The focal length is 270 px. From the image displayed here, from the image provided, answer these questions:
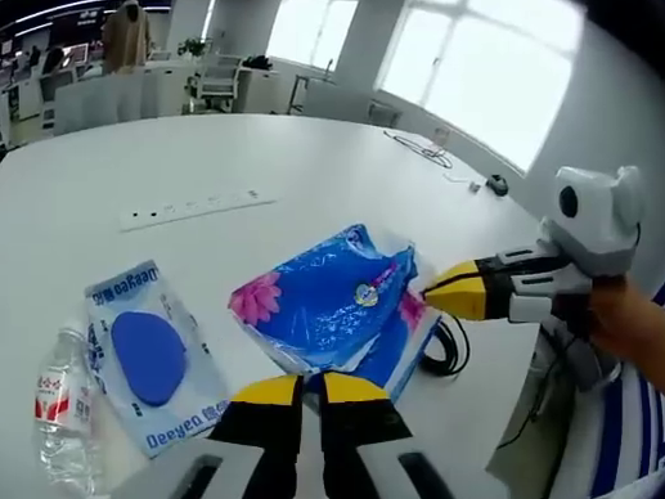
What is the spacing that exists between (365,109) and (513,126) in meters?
1.302

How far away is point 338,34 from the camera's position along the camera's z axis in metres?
2.616

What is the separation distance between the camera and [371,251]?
188 millimetres

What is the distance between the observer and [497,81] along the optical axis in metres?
1.661

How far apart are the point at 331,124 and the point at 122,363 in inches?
48.00

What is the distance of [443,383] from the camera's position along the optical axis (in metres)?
0.316

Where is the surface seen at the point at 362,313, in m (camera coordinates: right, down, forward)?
(0.018, 0.037, 0.155)

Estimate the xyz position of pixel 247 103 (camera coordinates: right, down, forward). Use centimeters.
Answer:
(-99.9, -178.8, 284.1)

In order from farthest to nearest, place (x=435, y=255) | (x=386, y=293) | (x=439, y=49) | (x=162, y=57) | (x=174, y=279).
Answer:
(x=162, y=57)
(x=439, y=49)
(x=435, y=255)
(x=174, y=279)
(x=386, y=293)

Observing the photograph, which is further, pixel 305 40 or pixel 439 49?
pixel 305 40

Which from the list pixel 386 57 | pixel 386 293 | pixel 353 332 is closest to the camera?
pixel 353 332

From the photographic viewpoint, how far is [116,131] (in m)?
0.570

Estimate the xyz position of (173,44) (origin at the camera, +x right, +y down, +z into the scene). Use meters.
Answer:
(-2.953, -4.015, 3.402)

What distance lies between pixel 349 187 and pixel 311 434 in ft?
1.851

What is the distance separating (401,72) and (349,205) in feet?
8.155

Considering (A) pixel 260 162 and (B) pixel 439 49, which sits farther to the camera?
(B) pixel 439 49

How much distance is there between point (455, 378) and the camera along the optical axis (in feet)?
1.076

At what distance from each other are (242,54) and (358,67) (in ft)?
9.920

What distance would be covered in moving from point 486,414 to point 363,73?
3.109 metres

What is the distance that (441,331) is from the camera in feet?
1.240

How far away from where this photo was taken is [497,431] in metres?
0.270

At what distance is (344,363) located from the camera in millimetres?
131

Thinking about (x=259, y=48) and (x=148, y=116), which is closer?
(x=148, y=116)
